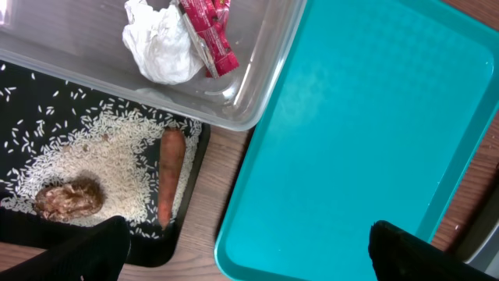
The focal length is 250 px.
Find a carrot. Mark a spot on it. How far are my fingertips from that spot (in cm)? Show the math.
Where the fingertips would meet: pixel (247, 230), depth ≈ 9.5 cm
Carrot: pixel (172, 152), depth ≈ 27.5 cm
Forward = object depth - fingertip depth = 27.5 - 9.5 = 18.0 cm
Right of the fingertips ≈ -8.3 cm
Down from the fingertips ≈ -2.1 cm
Total distance = √(forward² + right² + down²) = √(18.0² + (-8.3)² + (-2.1)²) = 19.9 cm
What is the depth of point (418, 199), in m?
0.37
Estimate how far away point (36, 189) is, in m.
0.28
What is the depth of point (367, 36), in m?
0.31
